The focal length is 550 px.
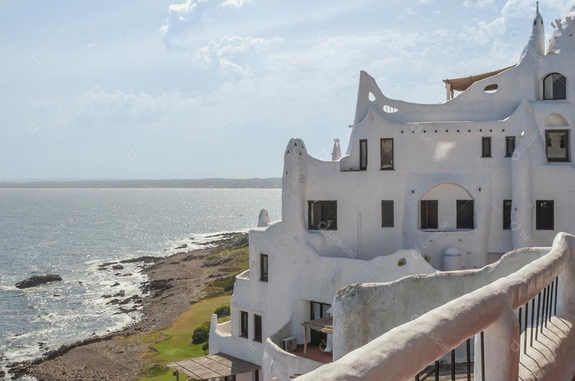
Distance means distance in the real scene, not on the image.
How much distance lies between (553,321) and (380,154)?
794 inches

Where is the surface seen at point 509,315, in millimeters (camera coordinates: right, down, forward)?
(2172, 1220, 5391)

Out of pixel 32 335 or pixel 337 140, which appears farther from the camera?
pixel 32 335

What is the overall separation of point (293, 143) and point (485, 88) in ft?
35.2

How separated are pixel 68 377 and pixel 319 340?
83.3 feet

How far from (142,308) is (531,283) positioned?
5828cm

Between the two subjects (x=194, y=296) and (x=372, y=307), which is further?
(x=194, y=296)

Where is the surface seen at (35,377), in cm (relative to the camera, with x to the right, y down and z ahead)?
(-1886, 1394, 4116)

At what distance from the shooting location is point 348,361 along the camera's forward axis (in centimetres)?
368

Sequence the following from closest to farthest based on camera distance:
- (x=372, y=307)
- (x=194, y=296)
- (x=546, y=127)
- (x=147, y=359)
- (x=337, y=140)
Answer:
(x=372, y=307) < (x=546, y=127) < (x=337, y=140) < (x=147, y=359) < (x=194, y=296)

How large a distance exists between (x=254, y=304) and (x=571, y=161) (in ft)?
55.7

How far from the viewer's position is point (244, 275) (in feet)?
98.5

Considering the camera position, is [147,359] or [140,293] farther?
[140,293]

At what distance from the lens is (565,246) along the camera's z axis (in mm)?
7949

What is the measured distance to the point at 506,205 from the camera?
26.7 m

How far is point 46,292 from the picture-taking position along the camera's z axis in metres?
68.4

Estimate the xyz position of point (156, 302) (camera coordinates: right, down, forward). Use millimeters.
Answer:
(-14772, 12696, 62188)

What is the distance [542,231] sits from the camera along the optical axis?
26.2m

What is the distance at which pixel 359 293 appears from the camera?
16.0m

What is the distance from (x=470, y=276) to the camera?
46.2ft

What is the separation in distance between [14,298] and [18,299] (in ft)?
2.99

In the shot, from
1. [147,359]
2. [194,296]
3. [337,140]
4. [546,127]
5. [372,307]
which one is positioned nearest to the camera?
[372,307]

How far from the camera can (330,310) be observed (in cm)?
2280
